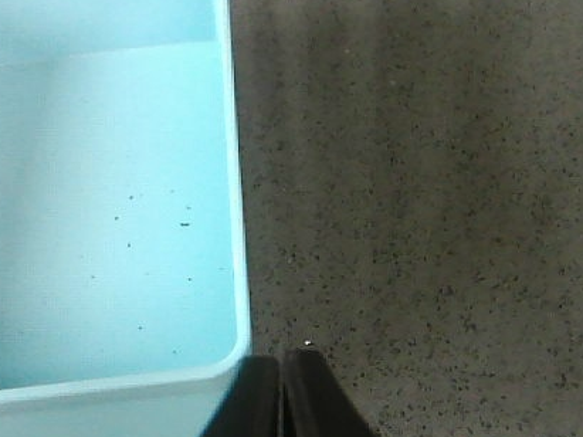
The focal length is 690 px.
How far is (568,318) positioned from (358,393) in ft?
0.354

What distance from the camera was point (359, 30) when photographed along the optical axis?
0.481 metres

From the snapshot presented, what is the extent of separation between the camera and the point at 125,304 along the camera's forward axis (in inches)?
13.91

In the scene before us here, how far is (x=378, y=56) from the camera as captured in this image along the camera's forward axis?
462mm

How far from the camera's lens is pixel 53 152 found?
0.425 metres

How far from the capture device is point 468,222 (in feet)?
1.222

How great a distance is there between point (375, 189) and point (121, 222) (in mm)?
143

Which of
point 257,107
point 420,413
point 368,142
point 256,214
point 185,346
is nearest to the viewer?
point 420,413

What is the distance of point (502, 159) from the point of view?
1.305ft

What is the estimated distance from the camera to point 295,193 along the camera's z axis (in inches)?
15.55

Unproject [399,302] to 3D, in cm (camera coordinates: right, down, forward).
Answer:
(5.4, 4.2, 34.5)

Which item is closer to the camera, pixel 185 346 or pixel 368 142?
pixel 185 346

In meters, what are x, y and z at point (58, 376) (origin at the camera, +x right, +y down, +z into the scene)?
(-0.110, 0.075, 0.332)

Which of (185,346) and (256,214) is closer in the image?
(185,346)

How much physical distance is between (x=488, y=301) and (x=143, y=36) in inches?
11.40

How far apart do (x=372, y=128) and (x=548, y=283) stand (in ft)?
0.458

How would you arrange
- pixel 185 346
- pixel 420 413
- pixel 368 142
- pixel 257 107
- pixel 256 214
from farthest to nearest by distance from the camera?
1. pixel 257 107
2. pixel 368 142
3. pixel 256 214
4. pixel 185 346
5. pixel 420 413

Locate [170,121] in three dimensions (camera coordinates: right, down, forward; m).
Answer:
(-0.075, -0.061, 0.435)

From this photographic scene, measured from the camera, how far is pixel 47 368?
0.335 meters

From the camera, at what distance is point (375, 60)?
18.09 inches

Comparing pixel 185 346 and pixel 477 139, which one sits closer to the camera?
pixel 185 346

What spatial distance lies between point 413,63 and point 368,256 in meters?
0.157

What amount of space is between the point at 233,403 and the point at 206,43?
1.361 feet
